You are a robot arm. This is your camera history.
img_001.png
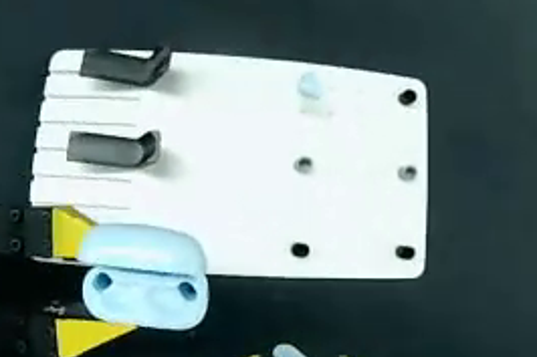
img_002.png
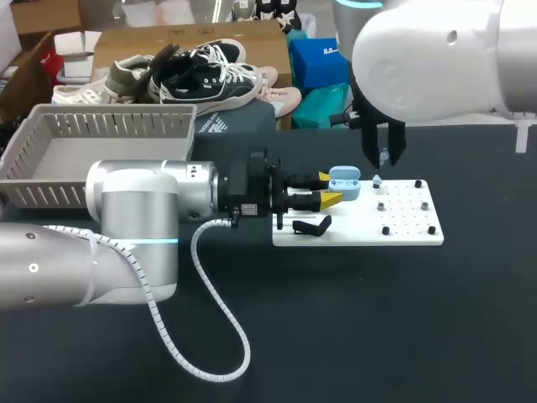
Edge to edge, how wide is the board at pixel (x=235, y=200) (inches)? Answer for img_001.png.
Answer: Looks like 6.3 in.
